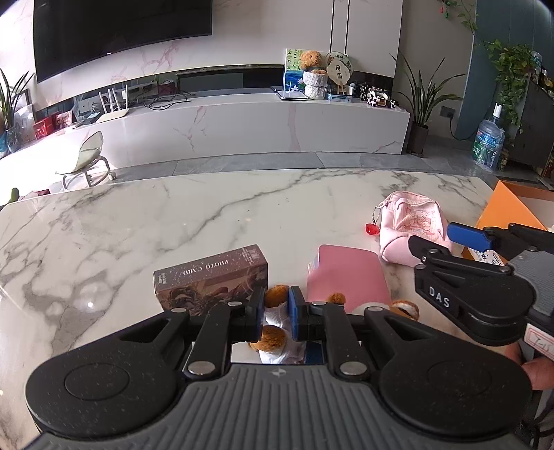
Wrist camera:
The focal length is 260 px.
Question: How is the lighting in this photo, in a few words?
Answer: Bright and even

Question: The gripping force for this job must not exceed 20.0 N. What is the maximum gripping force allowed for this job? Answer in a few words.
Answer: 20.0 N

Question: Please tell me the depth of the table @ x=138, y=224 as seen from the camera. Roughly is fine.
Answer: 31 centimeters

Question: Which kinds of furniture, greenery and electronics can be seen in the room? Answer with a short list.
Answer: Table, TV bench, chair, plants, TV

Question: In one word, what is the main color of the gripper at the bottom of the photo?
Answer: Black

